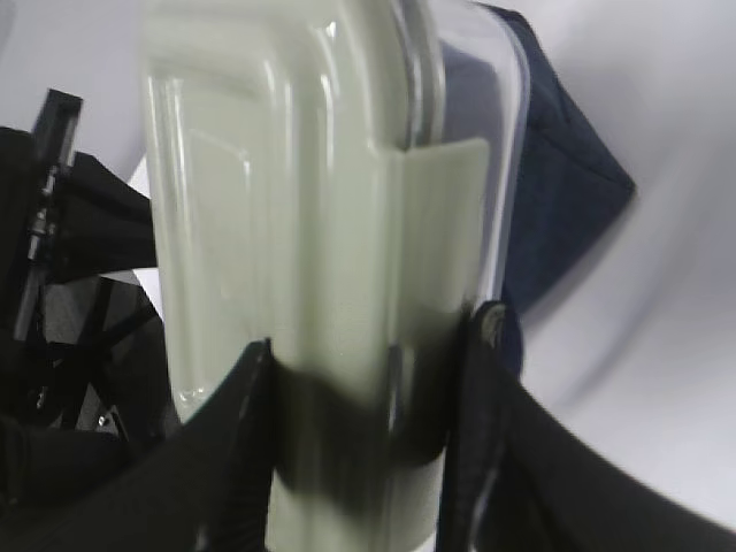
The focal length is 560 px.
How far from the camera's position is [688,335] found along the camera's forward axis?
12.35 inches

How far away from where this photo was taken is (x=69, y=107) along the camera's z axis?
0.966 ft

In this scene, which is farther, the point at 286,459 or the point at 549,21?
the point at 549,21

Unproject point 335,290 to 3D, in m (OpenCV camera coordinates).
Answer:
(-0.006, 0.006, 0.101)

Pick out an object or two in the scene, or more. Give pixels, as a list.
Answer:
- lunch box (289, 207)

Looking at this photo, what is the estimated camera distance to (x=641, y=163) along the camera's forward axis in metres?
0.355

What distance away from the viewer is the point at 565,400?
34.4 cm

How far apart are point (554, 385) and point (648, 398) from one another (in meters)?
0.052

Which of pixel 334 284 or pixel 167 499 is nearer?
pixel 167 499

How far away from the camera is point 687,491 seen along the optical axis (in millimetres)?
294

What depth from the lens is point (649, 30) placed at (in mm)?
377

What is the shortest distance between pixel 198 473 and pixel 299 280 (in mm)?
38

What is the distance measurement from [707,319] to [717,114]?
122 mm

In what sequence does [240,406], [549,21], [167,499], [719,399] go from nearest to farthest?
1. [167,499]
2. [240,406]
3. [719,399]
4. [549,21]

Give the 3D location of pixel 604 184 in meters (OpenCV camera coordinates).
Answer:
(0.132, -0.040, 0.320)

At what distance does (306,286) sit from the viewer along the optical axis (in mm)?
103

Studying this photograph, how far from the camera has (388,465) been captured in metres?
0.108

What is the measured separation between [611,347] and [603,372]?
15 millimetres
